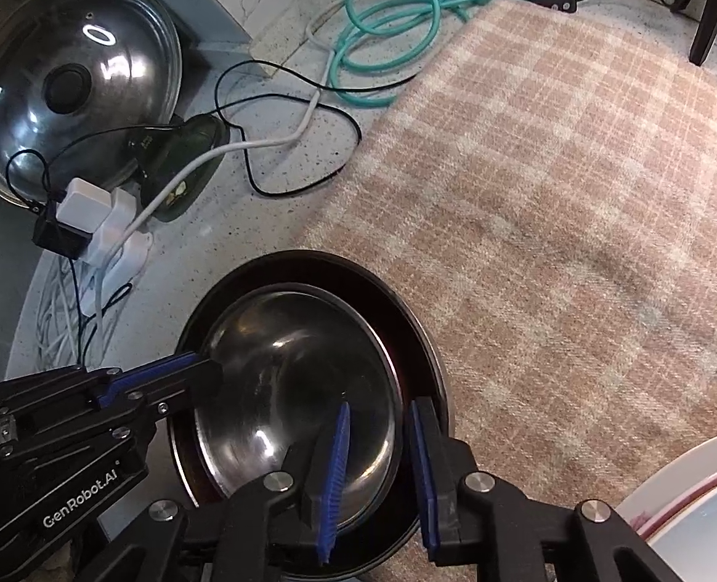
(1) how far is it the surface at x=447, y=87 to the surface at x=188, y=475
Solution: 0.29m
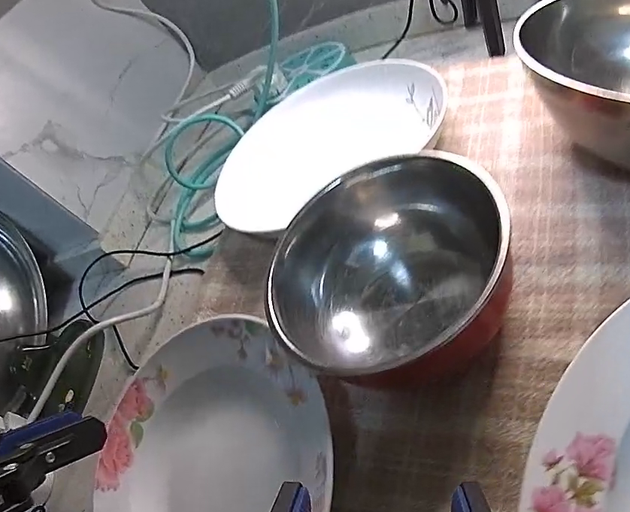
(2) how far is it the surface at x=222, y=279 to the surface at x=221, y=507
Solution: 0.16m
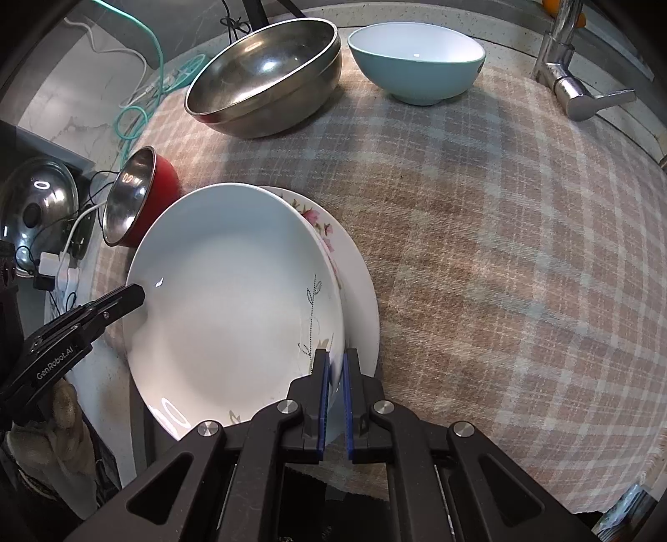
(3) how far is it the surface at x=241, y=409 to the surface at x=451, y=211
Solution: 0.20m
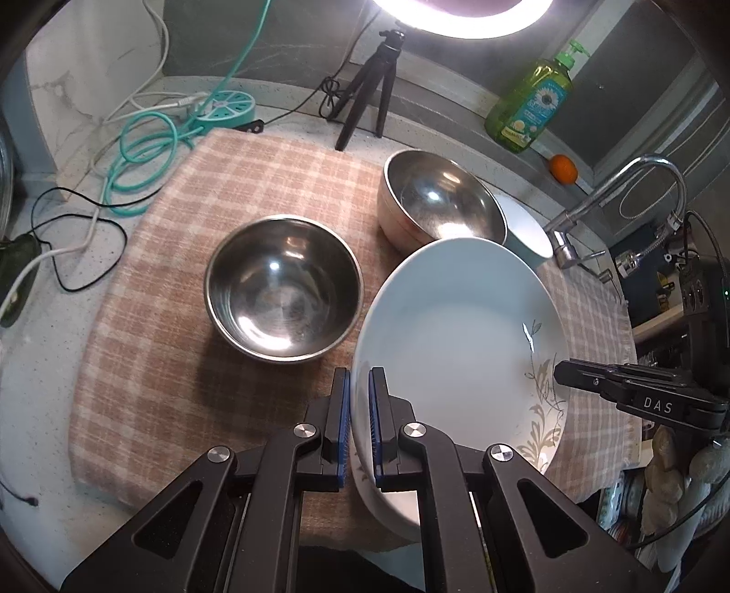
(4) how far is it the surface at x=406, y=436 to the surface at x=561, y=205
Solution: 0.68m
